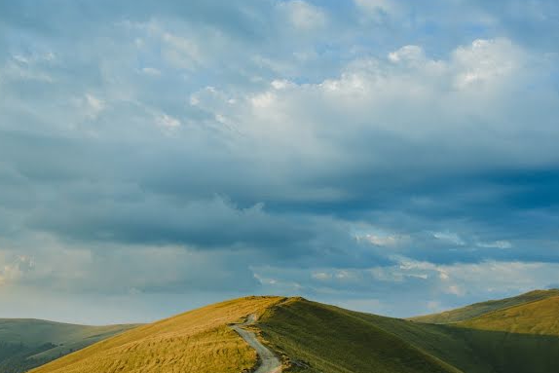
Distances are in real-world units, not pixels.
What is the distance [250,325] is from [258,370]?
22.4 metres

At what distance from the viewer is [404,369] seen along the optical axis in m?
75.5

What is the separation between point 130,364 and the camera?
59.8m

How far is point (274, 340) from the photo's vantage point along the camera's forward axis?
64.5 m

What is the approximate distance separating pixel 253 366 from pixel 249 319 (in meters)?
28.0

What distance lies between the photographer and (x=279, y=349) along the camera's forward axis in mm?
59076

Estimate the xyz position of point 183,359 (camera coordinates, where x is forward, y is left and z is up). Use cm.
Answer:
(5570, 1052, -1945)

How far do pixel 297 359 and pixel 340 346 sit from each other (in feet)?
72.5

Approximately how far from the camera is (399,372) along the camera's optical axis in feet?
241

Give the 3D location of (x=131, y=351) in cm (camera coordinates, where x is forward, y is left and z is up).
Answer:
(6616, 1922, -2193)

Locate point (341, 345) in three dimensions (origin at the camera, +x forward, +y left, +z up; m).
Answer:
(76.54, -9.42, -24.65)

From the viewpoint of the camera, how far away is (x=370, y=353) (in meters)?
77.4

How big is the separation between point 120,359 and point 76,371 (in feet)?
20.2

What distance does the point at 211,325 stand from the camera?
236 ft

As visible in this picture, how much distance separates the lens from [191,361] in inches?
2147

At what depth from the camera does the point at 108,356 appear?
66602 millimetres
